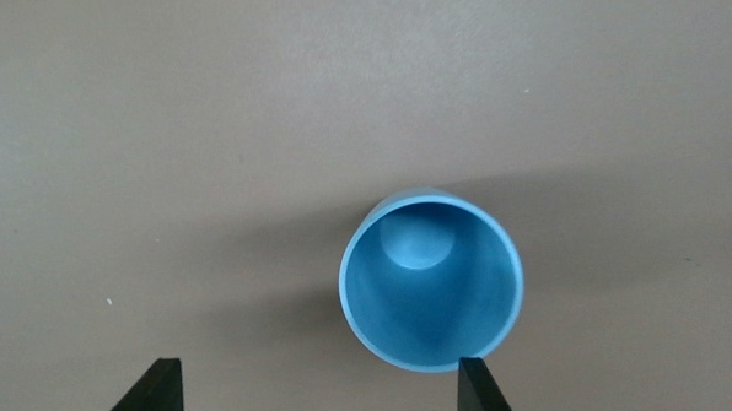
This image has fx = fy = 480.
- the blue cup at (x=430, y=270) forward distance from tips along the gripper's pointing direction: 11.8 centimeters
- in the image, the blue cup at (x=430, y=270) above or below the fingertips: Above
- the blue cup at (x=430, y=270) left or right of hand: Right
